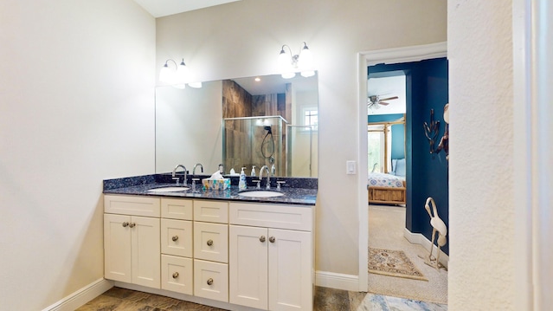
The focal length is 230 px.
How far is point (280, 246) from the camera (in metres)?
1.62

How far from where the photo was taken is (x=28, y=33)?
1.52 m

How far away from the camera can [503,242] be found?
1.03 ft

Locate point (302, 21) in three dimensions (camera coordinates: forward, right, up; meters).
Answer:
(2.15, 0.24, 1.24)

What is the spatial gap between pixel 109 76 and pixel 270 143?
1556 mm

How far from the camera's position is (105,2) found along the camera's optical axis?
2019 mm

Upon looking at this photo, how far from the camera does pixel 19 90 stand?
1472mm

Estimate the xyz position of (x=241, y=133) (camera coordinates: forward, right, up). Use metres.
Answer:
(2.40, -0.37, 0.22)

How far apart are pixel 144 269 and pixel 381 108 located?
624 centimetres

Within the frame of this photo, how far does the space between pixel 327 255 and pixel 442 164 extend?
5.24ft

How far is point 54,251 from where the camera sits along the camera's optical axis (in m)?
1.67

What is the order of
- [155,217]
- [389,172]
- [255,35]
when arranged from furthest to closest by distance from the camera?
[389,172] > [255,35] > [155,217]

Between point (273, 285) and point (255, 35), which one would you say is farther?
point (255, 35)

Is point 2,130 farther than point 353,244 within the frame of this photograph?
No

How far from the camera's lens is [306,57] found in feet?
6.85

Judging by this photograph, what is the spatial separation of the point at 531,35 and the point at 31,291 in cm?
251

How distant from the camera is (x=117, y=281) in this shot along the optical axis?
205 cm

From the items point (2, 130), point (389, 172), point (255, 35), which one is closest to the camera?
point (2, 130)

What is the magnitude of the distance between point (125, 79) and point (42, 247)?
1506 millimetres

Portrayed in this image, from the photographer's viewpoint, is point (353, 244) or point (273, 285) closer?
point (273, 285)

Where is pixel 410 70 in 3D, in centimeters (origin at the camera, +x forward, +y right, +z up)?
(297, 172, 108)

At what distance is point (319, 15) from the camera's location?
83.1 inches

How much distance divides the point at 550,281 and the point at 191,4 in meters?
2.95
